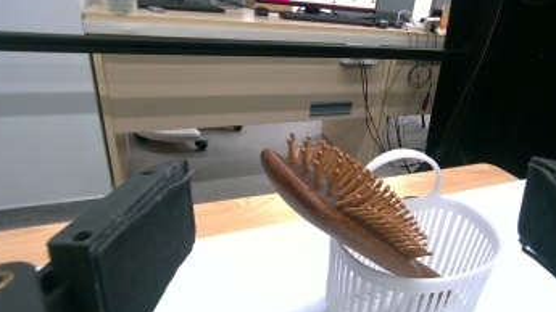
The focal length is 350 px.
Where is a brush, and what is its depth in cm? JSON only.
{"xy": [331, 188], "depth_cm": 18.6}
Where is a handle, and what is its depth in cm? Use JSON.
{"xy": [397, 155], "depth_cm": 28.6}
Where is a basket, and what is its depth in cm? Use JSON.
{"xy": [389, 307], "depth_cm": 24.3}
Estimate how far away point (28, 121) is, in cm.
113.2
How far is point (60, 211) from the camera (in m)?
1.270
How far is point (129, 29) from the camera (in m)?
1.107
